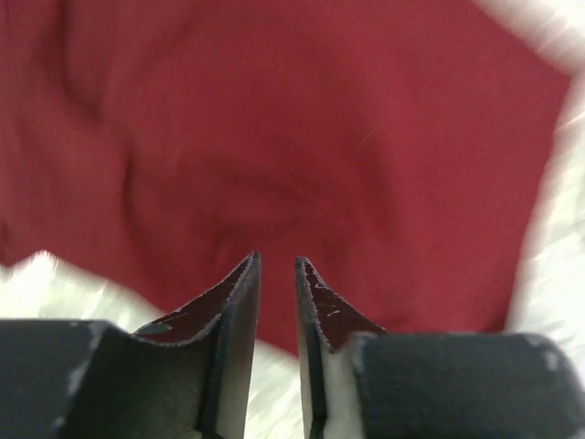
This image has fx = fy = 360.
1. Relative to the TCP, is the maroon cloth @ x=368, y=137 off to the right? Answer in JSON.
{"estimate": true}
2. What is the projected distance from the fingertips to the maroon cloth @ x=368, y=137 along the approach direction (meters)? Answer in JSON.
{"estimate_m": 0.193}
